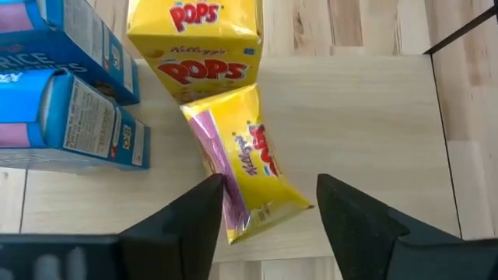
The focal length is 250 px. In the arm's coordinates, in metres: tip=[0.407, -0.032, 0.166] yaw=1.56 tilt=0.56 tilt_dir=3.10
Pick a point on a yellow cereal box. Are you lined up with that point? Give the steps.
Yellow cereal box: at (196, 37)
Where the gripper would land: (274, 186)
Error right in the picture ~ -0.037 m
Error up in the picture ~ 0.075 m
Picture right, in the arm's axes = (cos(yaw), sin(yaw)) = (cos(1.56), sin(1.56)) = (0.011, 1.000)
Picture up, in the arm's axes = (-sin(yaw), cos(yaw)) = (-1.000, 0.011)
Move = error right * picture right + error up * picture up = -0.037 * (0.011, 1.000) + 0.075 * (-1.000, 0.011) = (-0.075, -0.036) m
Goal = tip + move = (0.407, -0.032) + (-0.075, -0.036) = (0.332, -0.068) m
Length of the move = sqrt((-0.075)**2 + (-0.036)**2) = 0.083 m
Lined up (within 0.02 m)? 0.083 >= 0.02, so no
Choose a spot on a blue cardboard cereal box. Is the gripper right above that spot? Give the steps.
Blue cardboard cereal box: at (68, 129)
Where the gripper would land: (274, 186)
Error right in the picture ~ -0.099 m
Error up in the picture ~ 0.028 m
Picture right, in the arm's axes = (cos(yaw), sin(yaw)) = (cos(1.56), sin(1.56)) = (0.011, 1.000)
Picture up, in the arm's axes = (-sin(yaw), cos(yaw)) = (-1.000, 0.011)
Move = error right * picture right + error up * picture up = -0.099 * (0.011, 1.000) + 0.028 * (-1.000, 0.011) = (-0.029, -0.099) m
Goal = tip + move = (0.407, -0.032) + (-0.029, -0.099) = (0.378, -0.131) m
Length of the move = sqrt((-0.029)**2 + (-0.099)**2) = 0.103 m
Lined up (within 0.02 m)? 0.103 >= 0.02, so no
